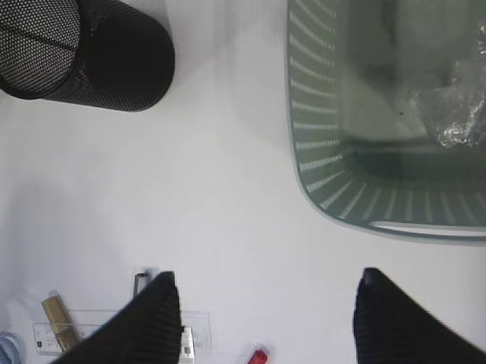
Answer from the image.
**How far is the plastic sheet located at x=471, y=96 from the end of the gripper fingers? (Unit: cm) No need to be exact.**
about 19 cm

